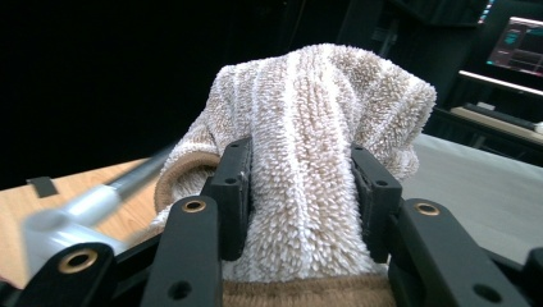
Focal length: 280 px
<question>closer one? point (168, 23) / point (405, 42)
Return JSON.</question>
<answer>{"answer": "point (168, 23)"}</answer>
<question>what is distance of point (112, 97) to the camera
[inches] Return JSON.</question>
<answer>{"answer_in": 41.6}</answer>
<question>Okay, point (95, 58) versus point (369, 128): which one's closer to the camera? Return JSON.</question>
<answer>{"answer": "point (369, 128)"}</answer>
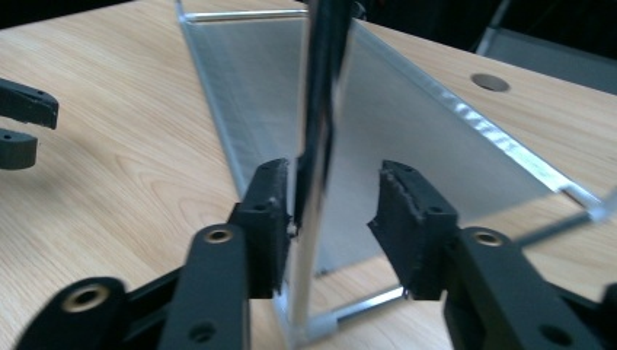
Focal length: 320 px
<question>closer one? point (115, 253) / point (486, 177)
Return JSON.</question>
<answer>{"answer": "point (115, 253)"}</answer>
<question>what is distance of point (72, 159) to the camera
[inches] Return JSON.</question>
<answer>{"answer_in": 9.8}</answer>
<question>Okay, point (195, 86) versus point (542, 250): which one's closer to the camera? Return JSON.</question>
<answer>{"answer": "point (542, 250)"}</answer>
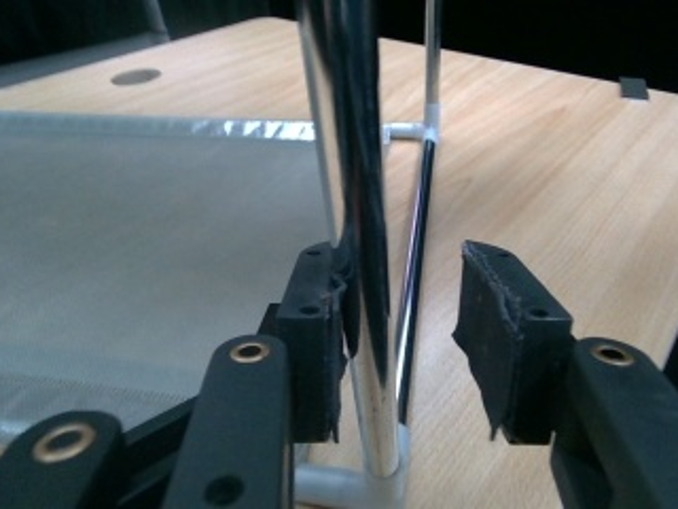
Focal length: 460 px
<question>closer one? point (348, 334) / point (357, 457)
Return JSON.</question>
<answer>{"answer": "point (348, 334)"}</answer>
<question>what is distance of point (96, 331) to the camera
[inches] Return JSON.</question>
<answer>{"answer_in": 8.4}</answer>
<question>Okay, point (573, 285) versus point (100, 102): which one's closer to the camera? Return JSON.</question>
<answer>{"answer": "point (573, 285)"}</answer>
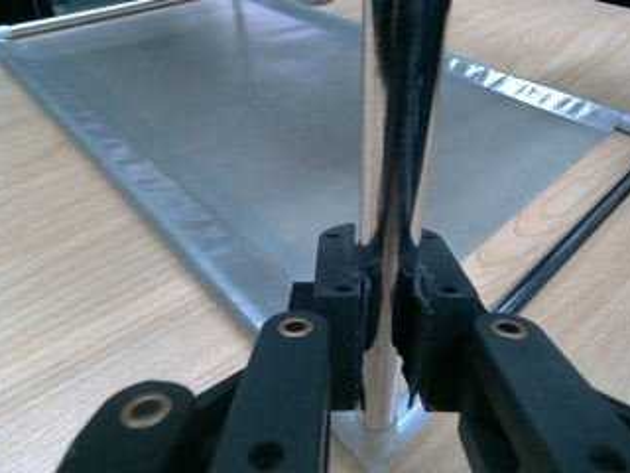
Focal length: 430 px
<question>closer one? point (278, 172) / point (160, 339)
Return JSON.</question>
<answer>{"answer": "point (160, 339)"}</answer>
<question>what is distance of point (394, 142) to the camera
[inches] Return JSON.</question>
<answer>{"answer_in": 2.6}</answer>
